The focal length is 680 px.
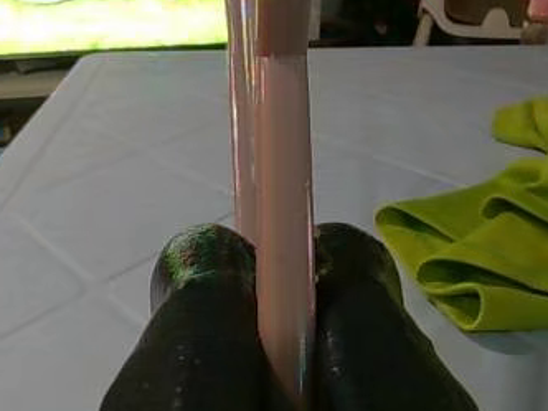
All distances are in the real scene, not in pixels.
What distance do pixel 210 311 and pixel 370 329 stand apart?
17 millimetres

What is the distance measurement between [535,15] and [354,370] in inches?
47.26

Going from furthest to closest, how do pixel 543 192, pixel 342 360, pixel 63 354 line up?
pixel 543 192
pixel 63 354
pixel 342 360

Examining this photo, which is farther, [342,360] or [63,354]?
[63,354]

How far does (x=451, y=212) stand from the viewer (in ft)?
1.111

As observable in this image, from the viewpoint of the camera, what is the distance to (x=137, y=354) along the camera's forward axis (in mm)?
68

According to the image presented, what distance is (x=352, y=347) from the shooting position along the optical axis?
6.6cm

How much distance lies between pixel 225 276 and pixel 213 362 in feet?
0.057

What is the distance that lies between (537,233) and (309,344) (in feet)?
0.890

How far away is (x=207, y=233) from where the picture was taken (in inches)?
3.68

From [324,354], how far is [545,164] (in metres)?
0.335

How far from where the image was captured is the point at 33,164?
0.416m

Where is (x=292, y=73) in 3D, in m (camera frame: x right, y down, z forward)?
(0.002, -0.016, 0.080)

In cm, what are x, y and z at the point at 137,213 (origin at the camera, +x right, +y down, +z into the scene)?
(-7.3, 0.4, 35.3)

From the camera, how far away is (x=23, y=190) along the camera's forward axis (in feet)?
1.242

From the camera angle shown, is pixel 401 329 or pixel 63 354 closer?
pixel 401 329

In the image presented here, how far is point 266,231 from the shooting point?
7.6 centimetres

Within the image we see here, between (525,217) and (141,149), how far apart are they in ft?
0.790

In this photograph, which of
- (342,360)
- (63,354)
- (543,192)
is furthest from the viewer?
(543,192)

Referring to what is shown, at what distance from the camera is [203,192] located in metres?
0.378

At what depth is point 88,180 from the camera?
0.392 metres

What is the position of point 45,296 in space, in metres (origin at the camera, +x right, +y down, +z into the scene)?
(-0.098, 0.039, 0.279)
